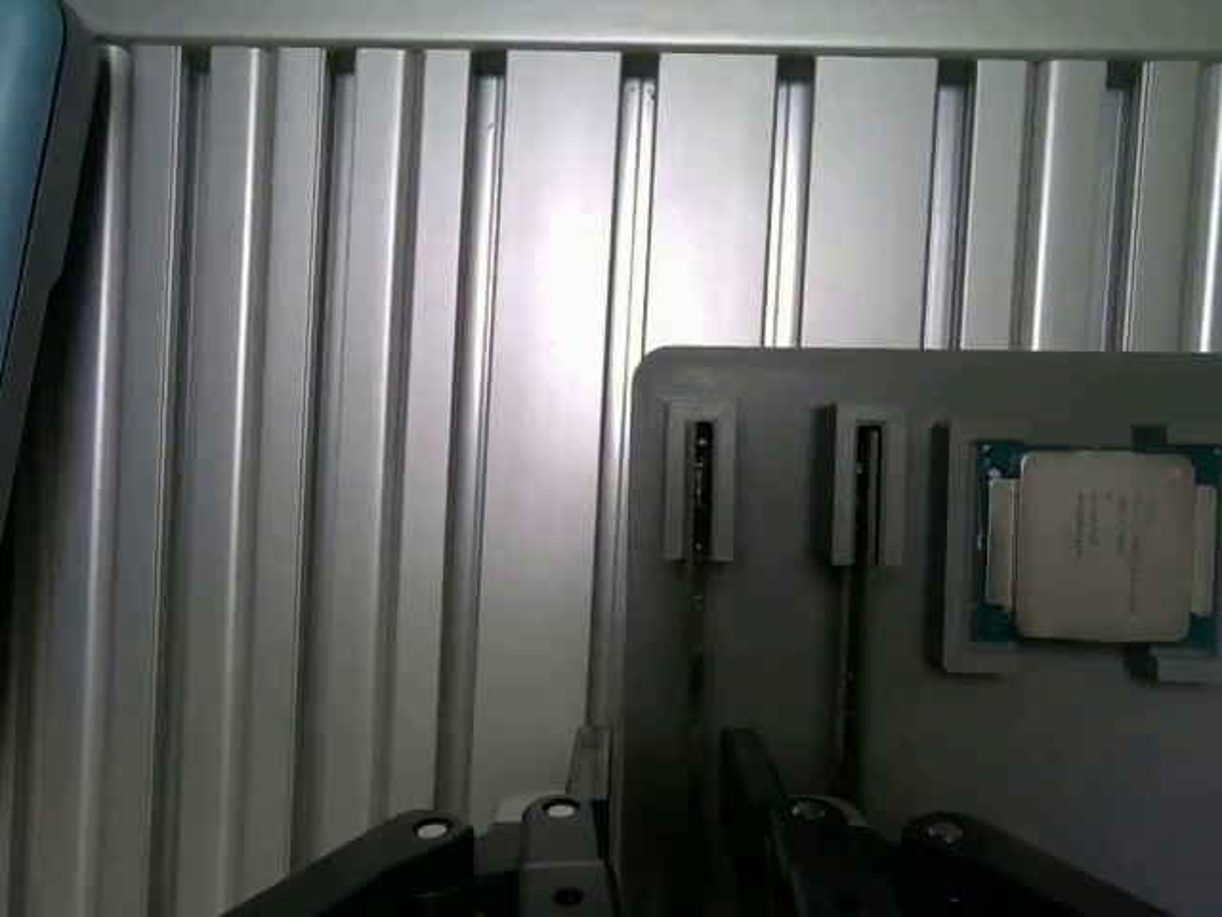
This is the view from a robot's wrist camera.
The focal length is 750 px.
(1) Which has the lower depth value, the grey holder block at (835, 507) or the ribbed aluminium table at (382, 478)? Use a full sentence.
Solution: Depth-wise, of the grey holder block at (835, 507) and the ribbed aluminium table at (382, 478), the nearer is the grey holder block.
